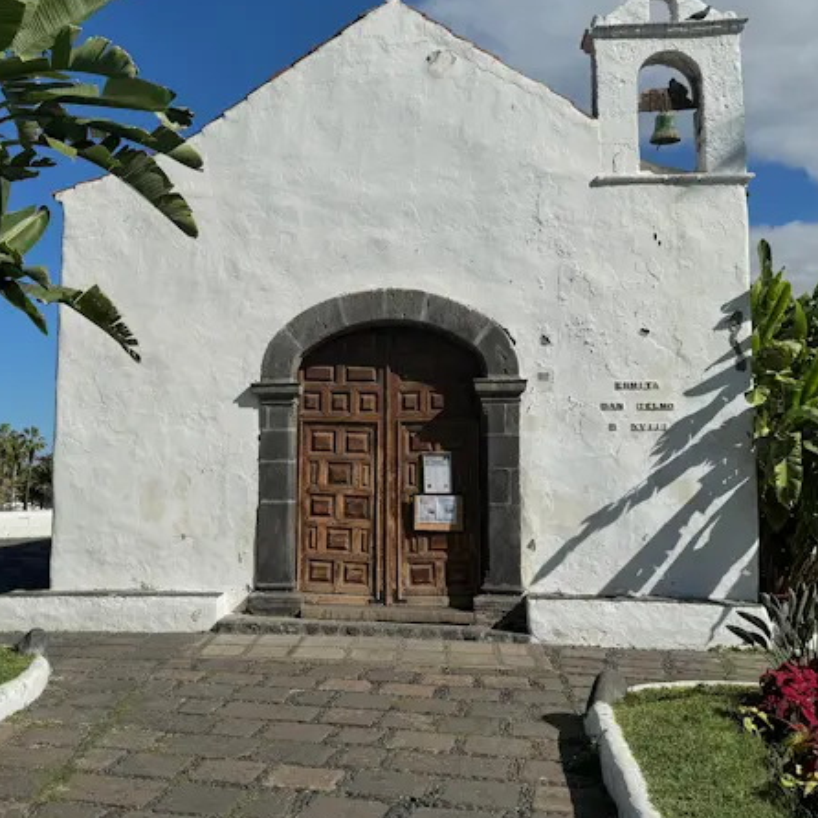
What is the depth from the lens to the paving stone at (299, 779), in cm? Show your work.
Opposite edges: (267, 775), (340, 782)
Physical size parallel to the image plane ~ 35.0 cm
Size in pixels = sqrt((340 - 267)**2 + (782 - 775)**2) = 73 px
Focal length ~ 1030 px
Distance = focal length * physical size / size in pixels = 1030 * 35.0 / 73 = 493.8 cm
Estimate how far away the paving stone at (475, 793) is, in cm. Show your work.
Opposite edges: (439, 792), (521, 798)
Physical size parallel to the image plane ~ 37.8 cm
Size in pixels = sqrt((521 - 439)**2 + (798 - 792)**2) = 82 px
Distance = focal length * physical size / size in pixels = 1030 * 37.8 / 82 = 474.8 cm
